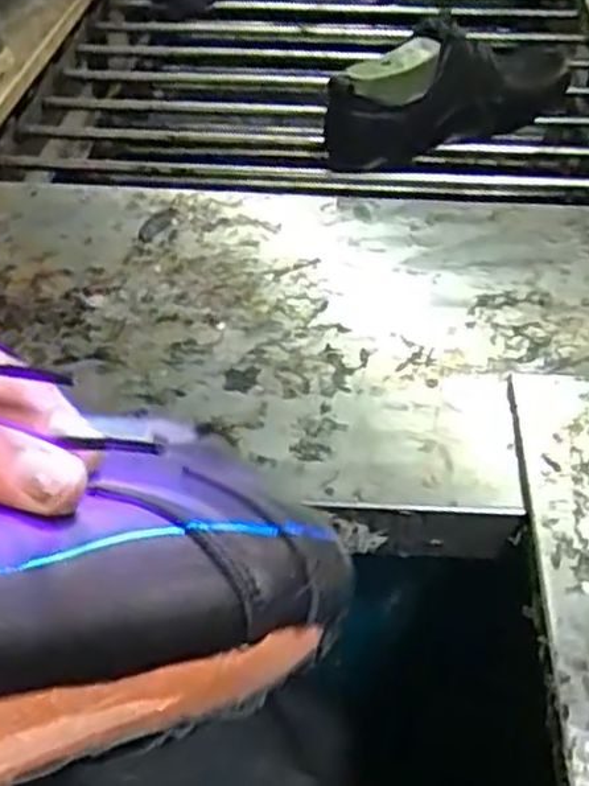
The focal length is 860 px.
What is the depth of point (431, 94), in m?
0.758
